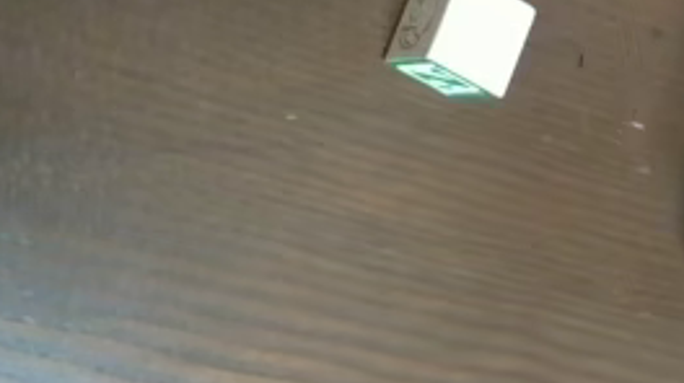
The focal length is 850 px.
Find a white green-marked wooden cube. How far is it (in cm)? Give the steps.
Pixel: (465, 24)
Edges: (404, 9), (516, 57)
Size in the image = sqrt((516 - 404)^2 + (57 - 9)^2) = 122 px
Actual size ≈ 3.9 cm
Distance from the camera = focal length * actual size / size in the image = 850 * 3.9 / 122 = 27.2 cm
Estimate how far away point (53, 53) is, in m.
0.24
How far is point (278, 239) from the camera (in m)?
0.27
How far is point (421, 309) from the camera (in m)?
0.29
